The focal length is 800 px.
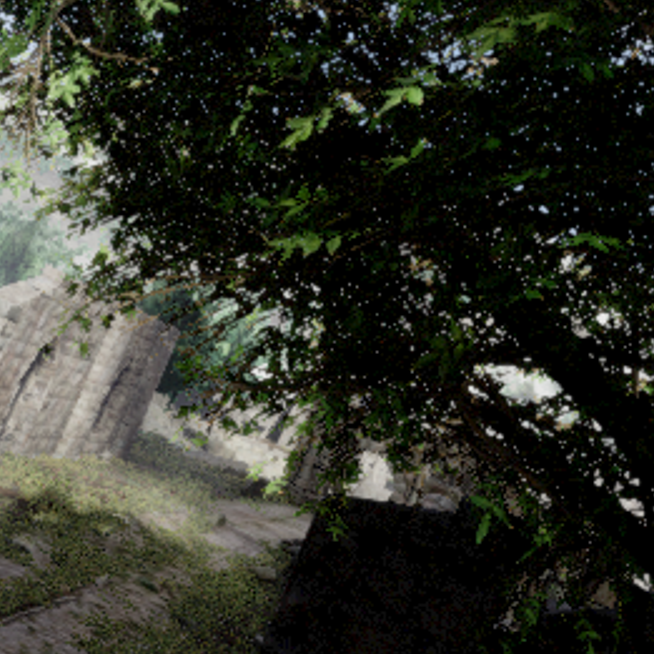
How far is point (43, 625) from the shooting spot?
13.3 metres

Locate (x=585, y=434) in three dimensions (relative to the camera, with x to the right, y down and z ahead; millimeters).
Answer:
(1252, 523, 4689)

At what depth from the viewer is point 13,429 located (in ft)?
79.6

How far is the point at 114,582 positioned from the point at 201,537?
27.0 feet

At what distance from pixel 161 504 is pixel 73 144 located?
24364 millimetres

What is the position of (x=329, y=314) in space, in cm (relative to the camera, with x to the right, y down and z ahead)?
(-2, -7, 378)

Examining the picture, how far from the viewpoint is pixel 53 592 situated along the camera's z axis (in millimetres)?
14641

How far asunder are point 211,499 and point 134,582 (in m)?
15.3

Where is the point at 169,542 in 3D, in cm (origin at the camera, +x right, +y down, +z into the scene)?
(-450, 587, 2245)

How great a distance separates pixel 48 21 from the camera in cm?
214

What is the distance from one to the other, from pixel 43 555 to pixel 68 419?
1109cm

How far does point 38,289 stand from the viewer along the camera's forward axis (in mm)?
22028

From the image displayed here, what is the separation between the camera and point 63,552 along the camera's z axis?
17338 mm

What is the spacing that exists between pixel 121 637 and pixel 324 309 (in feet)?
41.1

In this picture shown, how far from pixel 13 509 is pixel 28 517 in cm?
45

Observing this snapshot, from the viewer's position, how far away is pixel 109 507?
2335 centimetres

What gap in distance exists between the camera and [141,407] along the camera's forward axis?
106ft

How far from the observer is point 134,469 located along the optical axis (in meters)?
31.2
